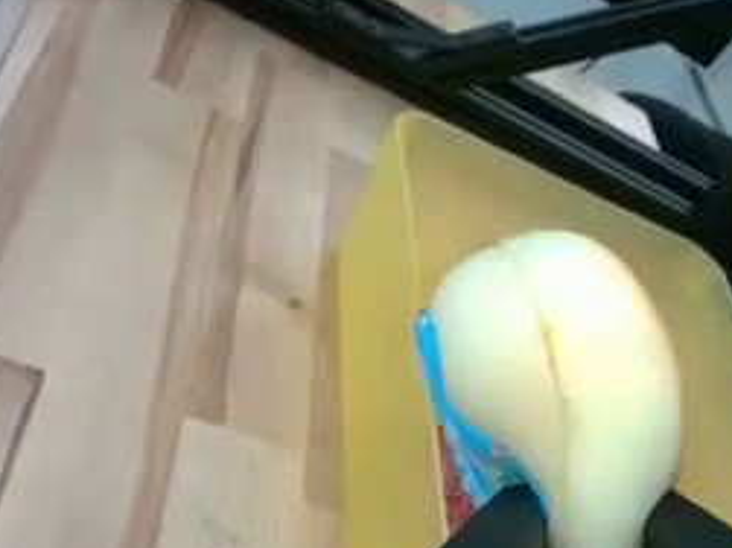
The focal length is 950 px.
(1) Between the surface at (100, 53) and the surface at (129, 333), which is at greater depth?
Solution: the surface at (100, 53)
(2) Is the camera more than 100 cm away from the surface at (226, 51)?
Solution: no
(3) Given the surface at (77, 295) and the surface at (310, 51), return the one closer to the camera.
Solution: the surface at (77, 295)
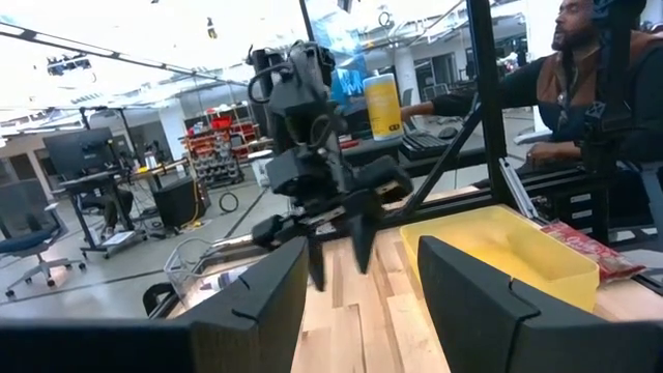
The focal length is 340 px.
(4) Between the surface at (160, 119) and the surface at (442, 57), which is at greater depth?
Solution: the surface at (160, 119)
(5) Is the camera more than 300 cm away from the surface at (214, 147)?
Solution: yes
(6) Given the surface at (78, 196) and the surface at (154, 288), return the one closer to the camera.
Solution: the surface at (154, 288)
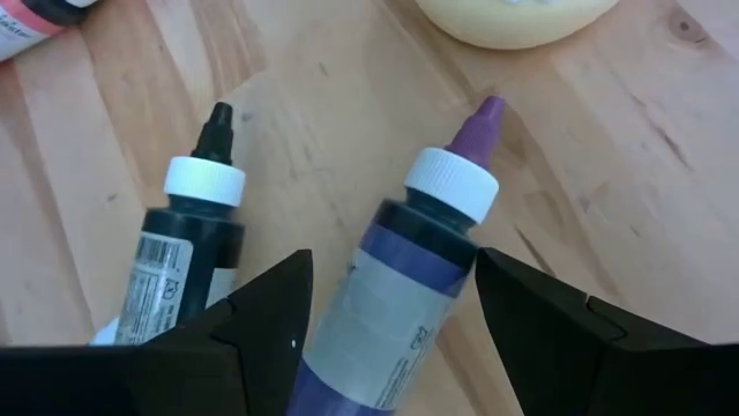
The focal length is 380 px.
(7) Between the black bottle @ (185, 254) and the purple bottle @ (403, 288), which is at greater depth?
Solution: the black bottle
(8) Is the camera more than 10 cm away from the surface at (101, 23)?
Solution: yes
(9) Given the surface at (286, 139) and the surface at (594, 142), return the one closer to the camera.
Solution: the surface at (594, 142)
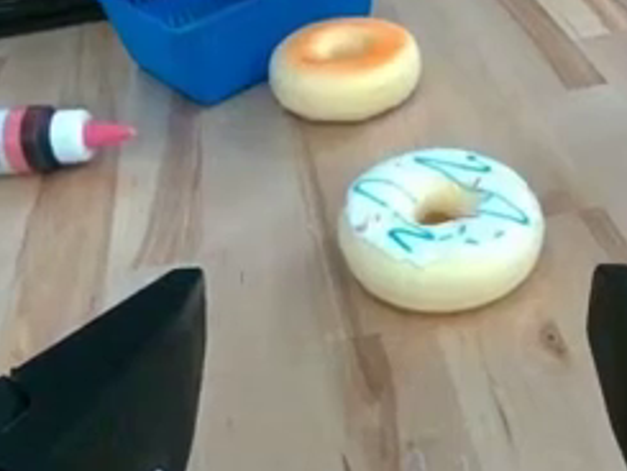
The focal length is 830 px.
(10) Between the surface at (282, 37) and the white-and-teal donut @ (438, 223), which is at greater depth?
Solution: the surface at (282, 37)
(11) Is the camera more than 4.6 cm away from the surface at (78, 367)?
Solution: yes
(12) Given the surface at (229, 336) and the surface at (308, 454), return the one closer to the camera.
Solution: the surface at (308, 454)
